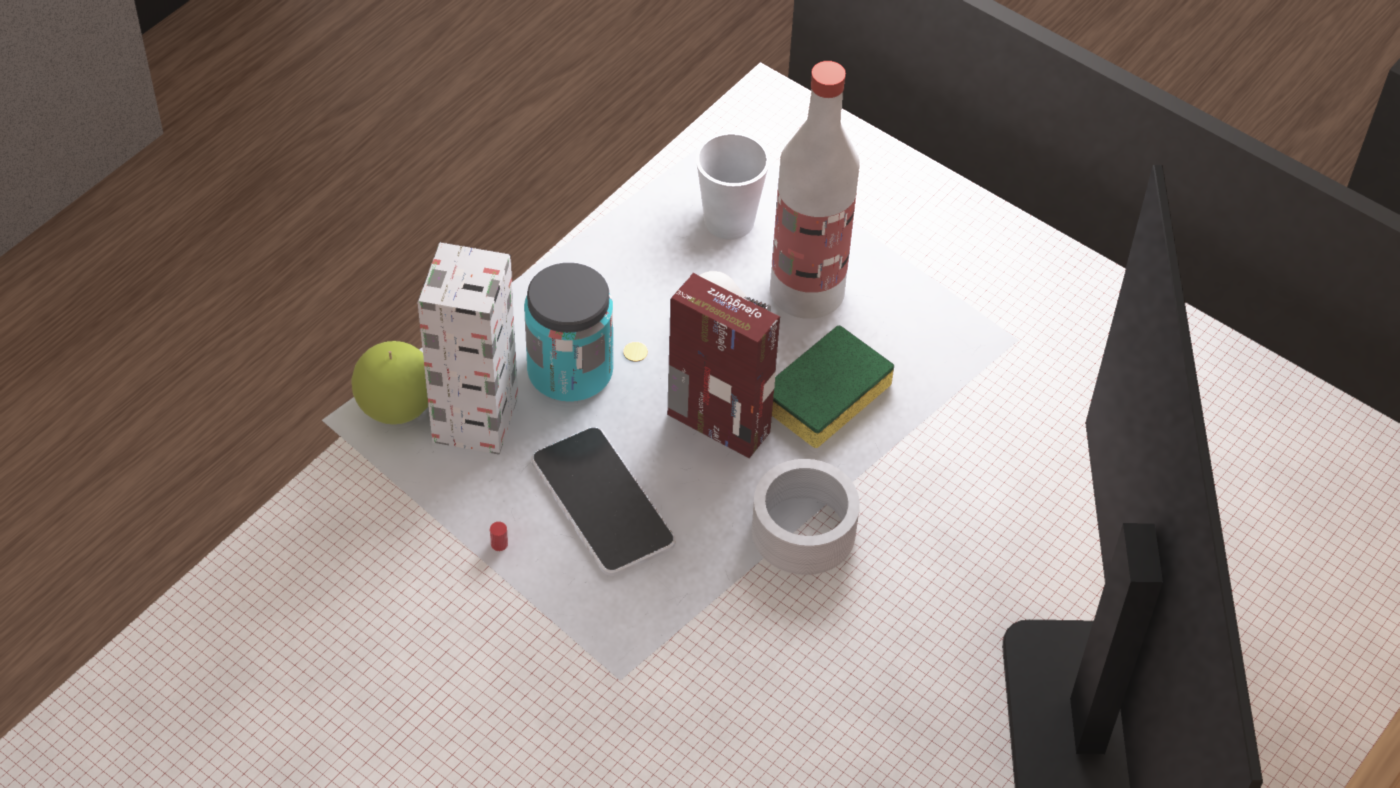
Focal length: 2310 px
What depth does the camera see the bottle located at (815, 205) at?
about 2.17 metres
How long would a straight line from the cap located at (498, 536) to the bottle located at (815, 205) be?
about 0.43 metres
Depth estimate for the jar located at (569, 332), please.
about 2.15 metres
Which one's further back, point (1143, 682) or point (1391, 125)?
point (1391, 125)
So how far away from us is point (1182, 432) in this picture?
about 1.74 metres
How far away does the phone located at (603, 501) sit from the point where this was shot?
about 2.15 metres
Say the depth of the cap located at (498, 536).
about 2.10 metres
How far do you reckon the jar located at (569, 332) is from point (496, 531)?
about 0.20 metres
